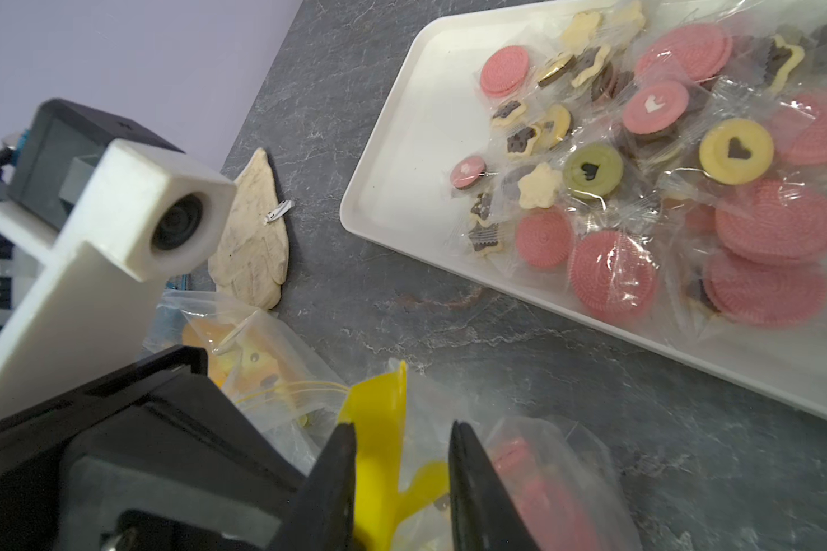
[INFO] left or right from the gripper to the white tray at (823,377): right
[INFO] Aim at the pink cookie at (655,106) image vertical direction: up
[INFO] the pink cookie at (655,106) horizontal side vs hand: right
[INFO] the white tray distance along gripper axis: 2.5 inches
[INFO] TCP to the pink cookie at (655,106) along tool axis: 6.0 inches
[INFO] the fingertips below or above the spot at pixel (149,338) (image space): below
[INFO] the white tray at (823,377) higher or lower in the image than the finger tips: higher
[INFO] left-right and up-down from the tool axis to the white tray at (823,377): 7.5 inches to the right; 1.6 inches down
